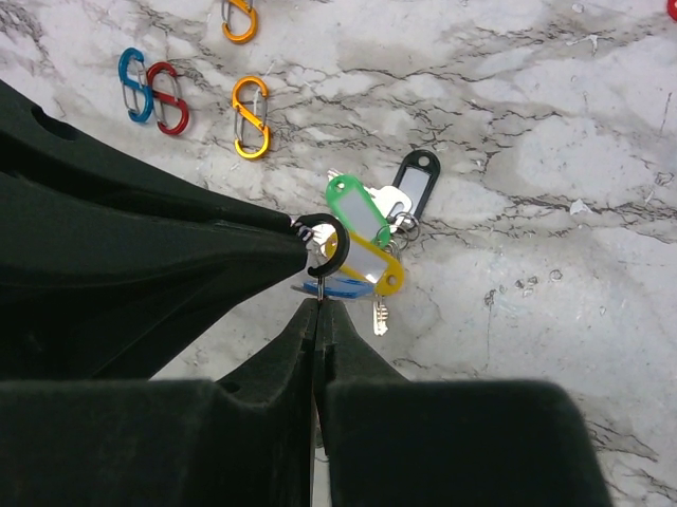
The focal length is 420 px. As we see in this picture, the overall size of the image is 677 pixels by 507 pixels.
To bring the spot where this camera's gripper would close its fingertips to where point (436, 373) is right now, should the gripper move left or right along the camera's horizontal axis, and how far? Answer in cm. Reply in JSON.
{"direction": "right", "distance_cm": 5.9}

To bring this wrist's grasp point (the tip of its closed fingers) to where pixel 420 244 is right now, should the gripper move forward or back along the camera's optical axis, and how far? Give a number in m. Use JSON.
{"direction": "forward", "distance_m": 0.082}

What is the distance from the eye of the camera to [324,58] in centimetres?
24.8

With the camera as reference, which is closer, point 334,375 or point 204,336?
point 334,375

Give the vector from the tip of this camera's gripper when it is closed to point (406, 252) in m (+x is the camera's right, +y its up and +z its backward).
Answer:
(0.044, 0.020, -0.084)

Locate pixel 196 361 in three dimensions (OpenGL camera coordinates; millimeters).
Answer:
(-88, -65, -254)

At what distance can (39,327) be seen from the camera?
9.2 cm

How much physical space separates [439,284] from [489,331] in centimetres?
3.6

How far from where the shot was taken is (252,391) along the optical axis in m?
0.07

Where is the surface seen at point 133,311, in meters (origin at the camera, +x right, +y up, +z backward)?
(-0.053, -0.014, -0.105)

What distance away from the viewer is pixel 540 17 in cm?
22.6

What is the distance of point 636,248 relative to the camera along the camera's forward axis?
21.0 centimetres

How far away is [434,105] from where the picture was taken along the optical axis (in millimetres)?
234

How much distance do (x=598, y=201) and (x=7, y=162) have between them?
240mm

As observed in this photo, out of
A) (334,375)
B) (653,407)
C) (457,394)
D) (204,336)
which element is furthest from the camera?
(204,336)

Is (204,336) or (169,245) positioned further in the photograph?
(204,336)

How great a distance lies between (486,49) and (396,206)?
101mm

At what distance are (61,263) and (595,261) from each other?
230mm

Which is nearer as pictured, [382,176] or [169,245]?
[169,245]

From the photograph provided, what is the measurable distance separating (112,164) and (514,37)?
0.22 meters

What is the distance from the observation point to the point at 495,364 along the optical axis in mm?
221

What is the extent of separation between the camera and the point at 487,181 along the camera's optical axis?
226mm

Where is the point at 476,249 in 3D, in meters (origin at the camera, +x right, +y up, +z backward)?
(0.074, 0.003, -0.226)

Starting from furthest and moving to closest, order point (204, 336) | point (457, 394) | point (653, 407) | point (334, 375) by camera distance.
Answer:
point (204, 336) > point (653, 407) > point (334, 375) > point (457, 394)

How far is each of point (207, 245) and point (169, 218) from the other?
1.2cm

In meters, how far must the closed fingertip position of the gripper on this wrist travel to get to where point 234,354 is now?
0.12

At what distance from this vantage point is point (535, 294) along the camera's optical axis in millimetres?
219
